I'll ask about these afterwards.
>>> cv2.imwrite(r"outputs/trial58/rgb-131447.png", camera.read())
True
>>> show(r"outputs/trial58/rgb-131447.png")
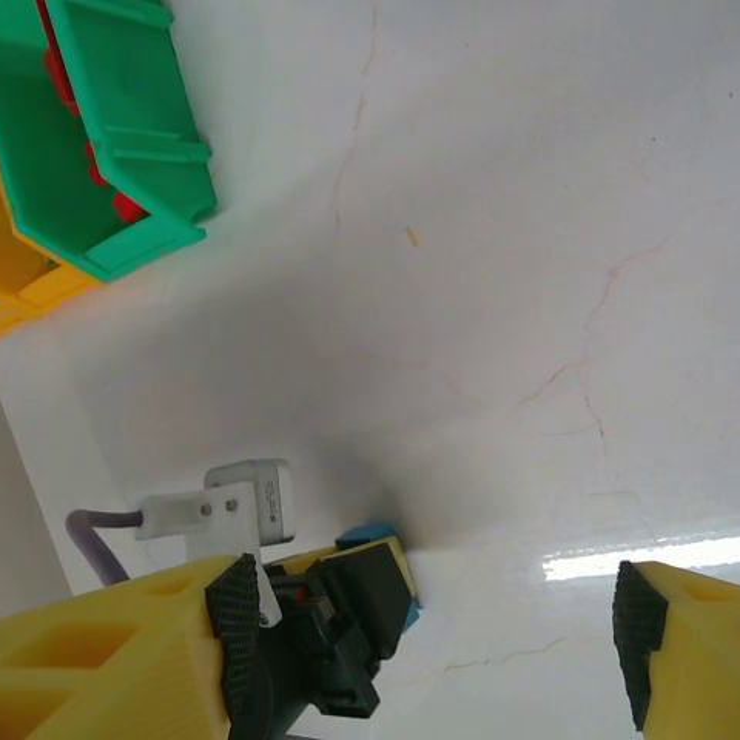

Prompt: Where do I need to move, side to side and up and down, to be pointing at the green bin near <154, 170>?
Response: I'd say 169mm left and 17mm up.

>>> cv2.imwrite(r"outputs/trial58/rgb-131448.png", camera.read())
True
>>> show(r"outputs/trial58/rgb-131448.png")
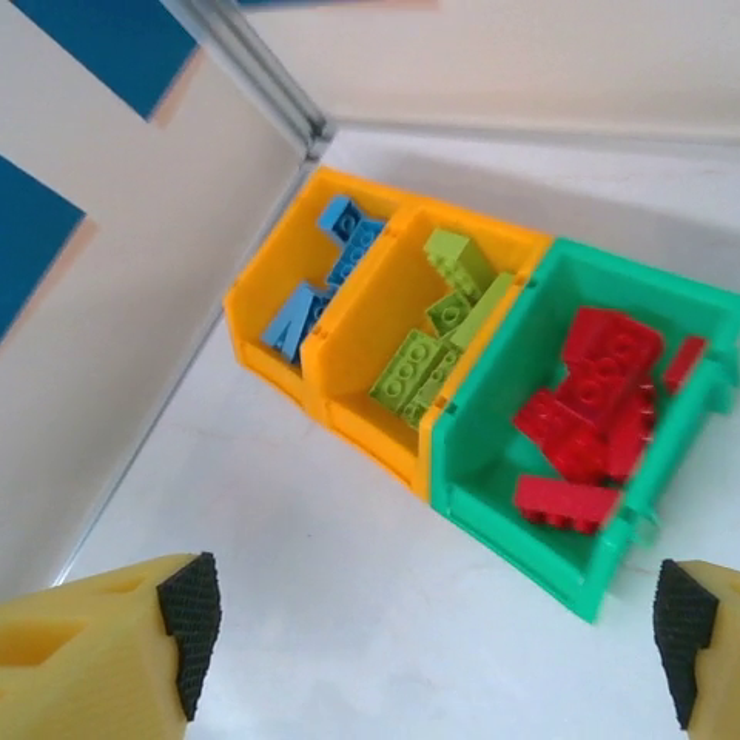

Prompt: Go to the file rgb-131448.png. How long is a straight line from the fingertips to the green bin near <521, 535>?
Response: Around 256mm to the green bin near <521, 535>.

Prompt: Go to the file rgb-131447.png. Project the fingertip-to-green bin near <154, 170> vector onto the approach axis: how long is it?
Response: 306mm along the approach axis.

